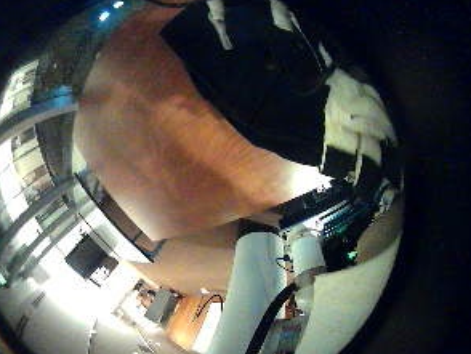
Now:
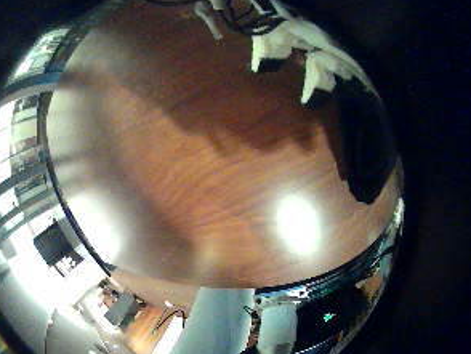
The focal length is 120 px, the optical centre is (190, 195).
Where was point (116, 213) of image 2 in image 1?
[175, 179]
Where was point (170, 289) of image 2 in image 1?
[204, 275]
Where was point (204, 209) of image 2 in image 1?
[231, 154]
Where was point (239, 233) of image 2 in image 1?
[251, 162]
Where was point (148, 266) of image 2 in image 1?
[199, 216]
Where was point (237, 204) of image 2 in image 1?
[245, 147]
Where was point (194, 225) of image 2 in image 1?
[228, 165]
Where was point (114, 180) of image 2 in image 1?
[175, 155]
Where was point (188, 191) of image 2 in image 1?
[221, 147]
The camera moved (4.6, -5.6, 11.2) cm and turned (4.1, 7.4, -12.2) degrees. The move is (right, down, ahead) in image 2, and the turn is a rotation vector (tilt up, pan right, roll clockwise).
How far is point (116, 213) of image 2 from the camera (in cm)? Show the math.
In image 1: (175, 179)
Lens distortion: too large to triangulate
Depth ≈ 16.0 cm
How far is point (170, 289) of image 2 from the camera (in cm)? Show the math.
In image 1: (204, 275)
Lens distortion: too large to triangulate
Depth ≈ 194.9 cm
